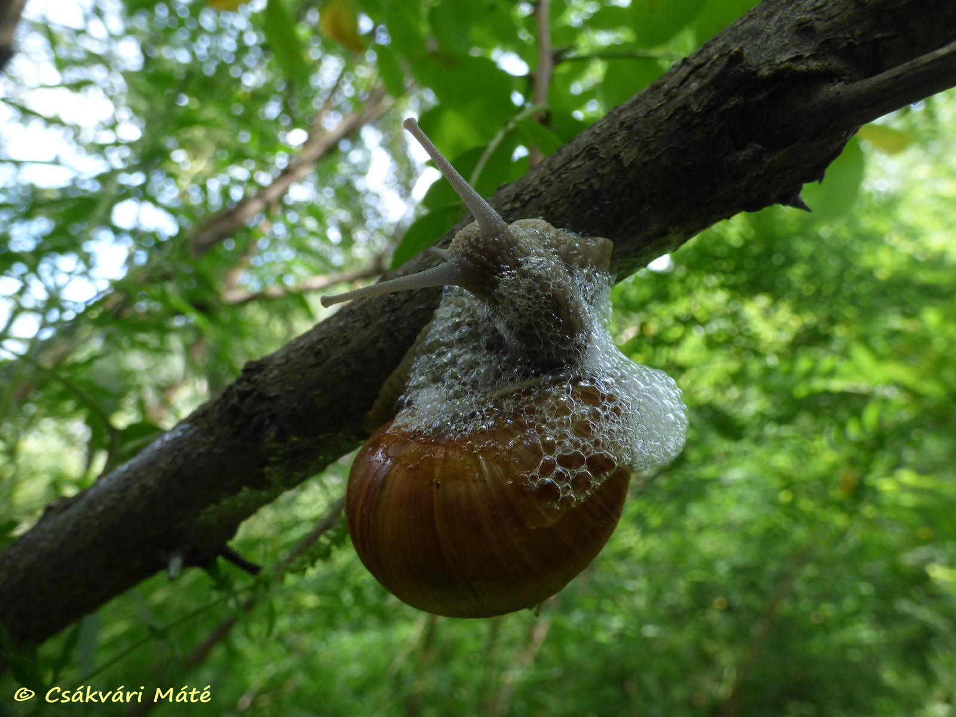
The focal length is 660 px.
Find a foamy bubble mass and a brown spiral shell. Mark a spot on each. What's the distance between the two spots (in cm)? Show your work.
Foamy bubble mass: pixel (532, 398), depth ≈ 9.5 cm
Brown spiral shell: pixel (472, 521), depth ≈ 8.3 cm
Offset in the image plane ≈ 1.7 cm
Depth offset = 9.5 − 8.3 = 1.2 cm
Total distance = √(offset in the image plane² + depth offset²) = √(1.7² + 1.2²) = 2.1 cm
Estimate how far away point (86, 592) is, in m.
0.129
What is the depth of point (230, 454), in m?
0.113
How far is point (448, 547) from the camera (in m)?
0.083
